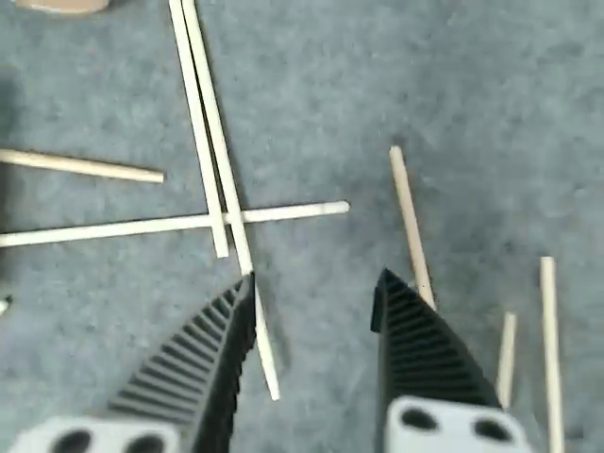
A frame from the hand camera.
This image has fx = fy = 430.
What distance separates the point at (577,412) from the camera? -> Around 21.0 cm.
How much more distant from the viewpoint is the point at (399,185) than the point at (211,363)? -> Around 11.6 cm.
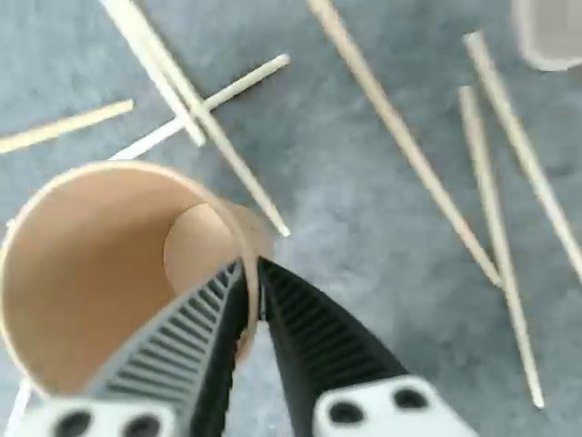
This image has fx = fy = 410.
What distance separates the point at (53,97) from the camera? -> Around 24.1 cm.
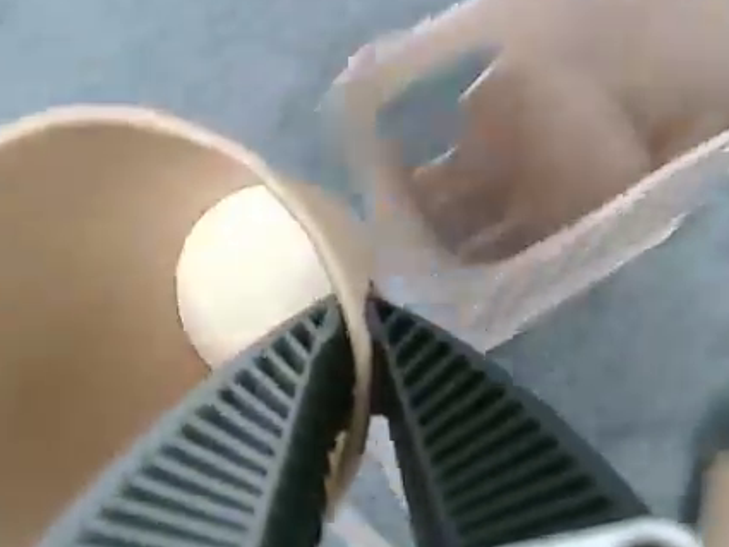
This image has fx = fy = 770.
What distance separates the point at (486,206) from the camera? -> Around 36.7 cm.
